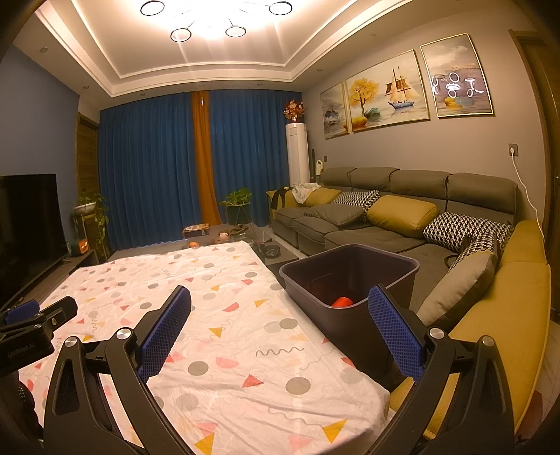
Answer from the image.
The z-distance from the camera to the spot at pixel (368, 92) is 204.5 cm.
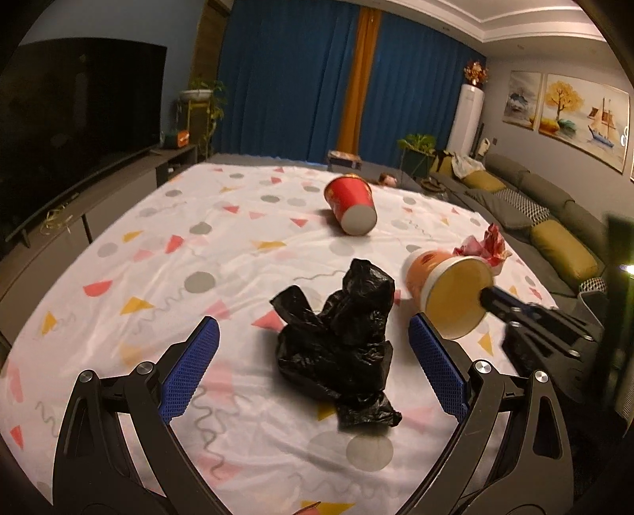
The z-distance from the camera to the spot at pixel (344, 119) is 272.3 cm.
